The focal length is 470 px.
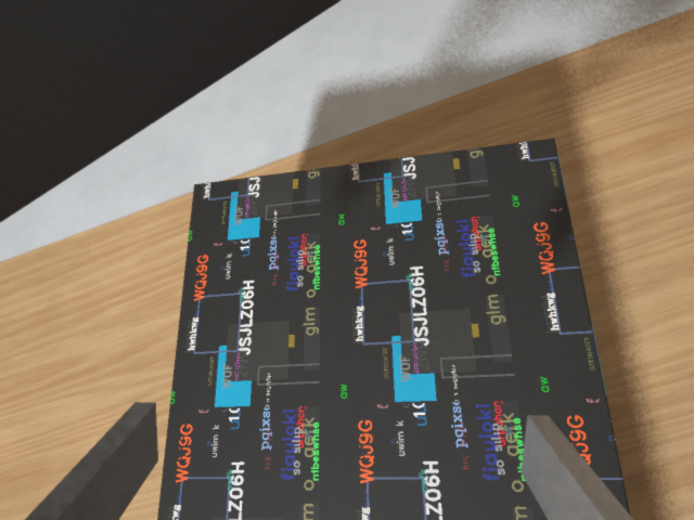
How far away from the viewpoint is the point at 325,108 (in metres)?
0.32

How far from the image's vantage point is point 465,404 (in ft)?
0.48

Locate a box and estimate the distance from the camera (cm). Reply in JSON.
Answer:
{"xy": [382, 342], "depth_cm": 16.0}

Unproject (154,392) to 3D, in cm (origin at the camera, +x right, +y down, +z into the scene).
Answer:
(-11.4, 7.9, 27.6)

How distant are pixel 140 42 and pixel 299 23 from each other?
0.651 ft

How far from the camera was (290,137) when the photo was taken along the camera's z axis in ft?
1.04

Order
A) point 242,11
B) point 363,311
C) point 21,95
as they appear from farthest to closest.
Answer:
point 242,11
point 21,95
point 363,311

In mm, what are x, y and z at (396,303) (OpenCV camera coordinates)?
(17, 15, 163)

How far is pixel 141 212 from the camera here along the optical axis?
32.3 centimetres

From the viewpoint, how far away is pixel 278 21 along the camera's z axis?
578mm

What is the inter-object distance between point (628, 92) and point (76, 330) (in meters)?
0.37

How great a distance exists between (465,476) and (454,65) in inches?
10.27

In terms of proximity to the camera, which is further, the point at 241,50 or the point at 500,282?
the point at 241,50

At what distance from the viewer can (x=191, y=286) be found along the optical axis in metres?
0.18

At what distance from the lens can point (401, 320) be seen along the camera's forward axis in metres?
0.16

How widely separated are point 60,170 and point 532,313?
0.61 metres

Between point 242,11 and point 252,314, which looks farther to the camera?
point 242,11

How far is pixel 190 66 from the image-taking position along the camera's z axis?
56.4 centimetres
